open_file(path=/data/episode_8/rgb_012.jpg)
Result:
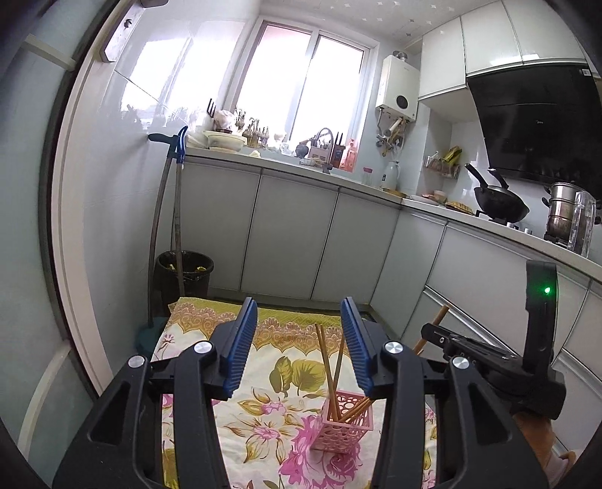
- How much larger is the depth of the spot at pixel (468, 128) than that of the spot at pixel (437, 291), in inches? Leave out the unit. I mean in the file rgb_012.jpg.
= 14.3
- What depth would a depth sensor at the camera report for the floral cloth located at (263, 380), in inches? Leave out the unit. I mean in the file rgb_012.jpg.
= 16.4
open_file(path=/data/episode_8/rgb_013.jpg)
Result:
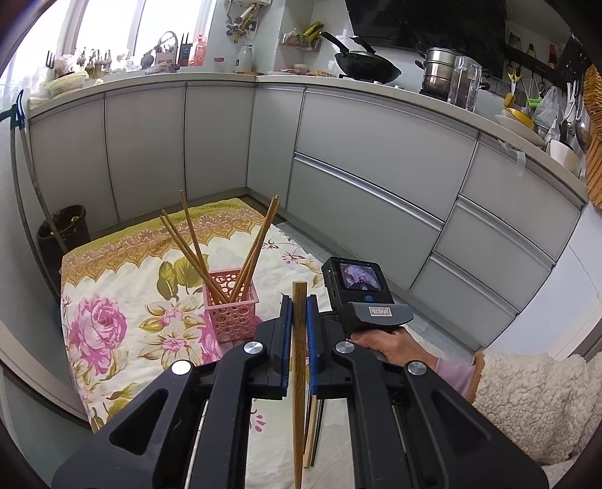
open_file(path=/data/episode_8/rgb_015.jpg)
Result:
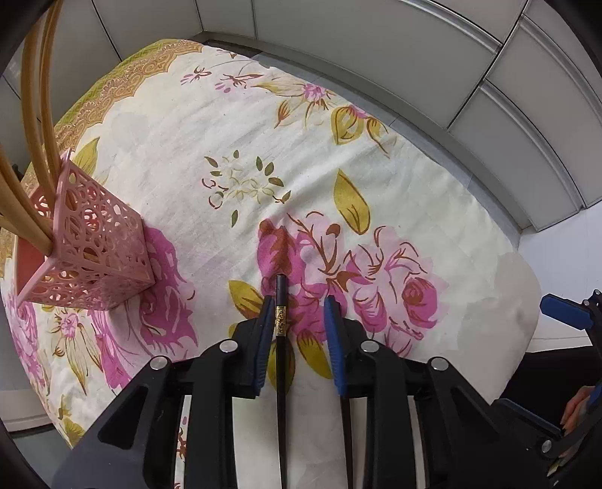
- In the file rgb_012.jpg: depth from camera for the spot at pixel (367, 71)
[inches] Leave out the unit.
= 60.7
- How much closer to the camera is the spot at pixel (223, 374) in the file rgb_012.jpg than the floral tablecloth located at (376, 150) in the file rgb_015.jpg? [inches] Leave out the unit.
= 4.4
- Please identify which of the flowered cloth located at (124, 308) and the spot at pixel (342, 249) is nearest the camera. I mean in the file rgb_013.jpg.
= flowered cloth located at (124, 308)
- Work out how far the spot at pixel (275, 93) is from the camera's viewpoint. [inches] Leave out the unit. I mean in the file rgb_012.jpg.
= 60.6
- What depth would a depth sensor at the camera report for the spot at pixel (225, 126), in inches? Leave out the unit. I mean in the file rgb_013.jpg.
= 42.3
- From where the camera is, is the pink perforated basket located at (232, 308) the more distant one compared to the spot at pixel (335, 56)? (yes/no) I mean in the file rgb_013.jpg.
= No
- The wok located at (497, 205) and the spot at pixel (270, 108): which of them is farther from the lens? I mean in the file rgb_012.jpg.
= spot at pixel (270, 108)
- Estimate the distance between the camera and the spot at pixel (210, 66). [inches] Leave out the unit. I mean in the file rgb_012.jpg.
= 34.6
